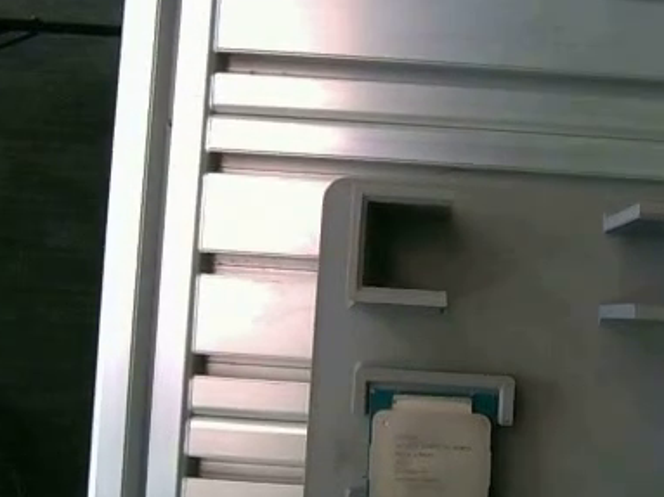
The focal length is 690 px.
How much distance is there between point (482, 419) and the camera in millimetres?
240

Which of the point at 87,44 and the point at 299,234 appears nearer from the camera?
the point at 299,234

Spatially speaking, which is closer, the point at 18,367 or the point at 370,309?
the point at 370,309

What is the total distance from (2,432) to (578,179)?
113.0 centimetres

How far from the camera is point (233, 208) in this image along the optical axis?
0.28 metres

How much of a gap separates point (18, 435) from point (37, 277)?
0.26 m

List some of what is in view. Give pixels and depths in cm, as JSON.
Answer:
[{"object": "cpu", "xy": [425, 459], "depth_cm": 23.9}]

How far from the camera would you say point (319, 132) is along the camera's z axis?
276mm

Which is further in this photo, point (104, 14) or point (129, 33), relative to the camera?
point (104, 14)

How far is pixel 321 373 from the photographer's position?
261mm

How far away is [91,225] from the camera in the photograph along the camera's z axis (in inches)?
45.91

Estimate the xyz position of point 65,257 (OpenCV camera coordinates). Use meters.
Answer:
(-0.432, 0.016, 1.166)

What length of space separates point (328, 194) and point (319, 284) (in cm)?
3.5

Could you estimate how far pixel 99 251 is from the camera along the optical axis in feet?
3.81

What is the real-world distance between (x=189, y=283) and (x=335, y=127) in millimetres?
84

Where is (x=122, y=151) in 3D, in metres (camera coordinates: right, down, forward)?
(-0.082, -0.038, 0.282)

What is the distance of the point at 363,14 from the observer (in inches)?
10.92

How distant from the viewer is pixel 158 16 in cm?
28.5
